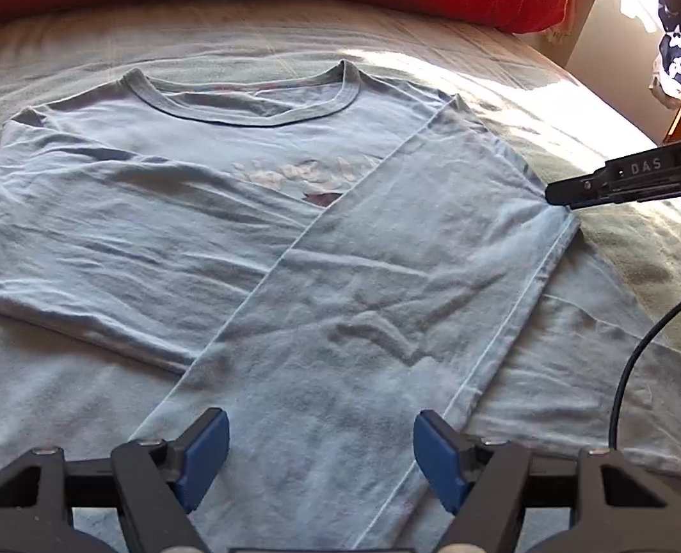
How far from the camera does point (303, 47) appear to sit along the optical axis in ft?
1.52

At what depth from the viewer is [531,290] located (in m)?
0.24

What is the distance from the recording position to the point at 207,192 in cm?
23.9

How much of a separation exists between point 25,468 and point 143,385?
3.58 inches

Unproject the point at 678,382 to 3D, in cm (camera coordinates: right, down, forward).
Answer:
(20.7, 6.0, 23.2)

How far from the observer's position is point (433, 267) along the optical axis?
0.784 ft

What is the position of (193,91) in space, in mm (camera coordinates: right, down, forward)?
(-113, -146, 343)

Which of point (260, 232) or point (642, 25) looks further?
point (642, 25)

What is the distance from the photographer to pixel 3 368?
0.497 feet

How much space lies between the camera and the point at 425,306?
22.1cm

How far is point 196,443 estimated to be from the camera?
0.11 meters

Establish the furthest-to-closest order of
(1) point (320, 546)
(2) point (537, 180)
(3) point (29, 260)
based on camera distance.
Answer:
(2) point (537, 180), (3) point (29, 260), (1) point (320, 546)

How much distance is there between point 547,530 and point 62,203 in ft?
0.90

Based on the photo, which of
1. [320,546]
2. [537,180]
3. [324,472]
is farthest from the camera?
[537,180]

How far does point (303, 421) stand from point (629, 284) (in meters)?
0.25

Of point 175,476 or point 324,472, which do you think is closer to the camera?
point 175,476

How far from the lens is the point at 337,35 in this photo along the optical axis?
0.51 m

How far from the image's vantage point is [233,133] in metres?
0.30

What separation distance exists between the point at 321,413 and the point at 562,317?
14.9cm

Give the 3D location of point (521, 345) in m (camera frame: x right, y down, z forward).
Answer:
(0.089, 0.033, 0.222)

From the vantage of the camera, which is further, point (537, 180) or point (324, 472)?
point (537, 180)

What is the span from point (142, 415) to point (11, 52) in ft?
1.50

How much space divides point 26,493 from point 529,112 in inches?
21.91
